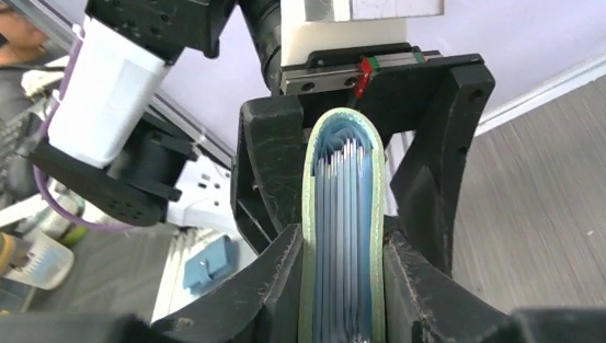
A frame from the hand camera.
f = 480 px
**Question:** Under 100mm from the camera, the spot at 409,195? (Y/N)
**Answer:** N

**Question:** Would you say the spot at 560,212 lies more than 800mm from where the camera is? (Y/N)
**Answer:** N

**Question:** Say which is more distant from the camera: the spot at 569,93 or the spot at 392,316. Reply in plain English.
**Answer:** The spot at 569,93.

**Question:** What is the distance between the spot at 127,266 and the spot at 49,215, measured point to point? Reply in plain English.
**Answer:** roughly 1033mm

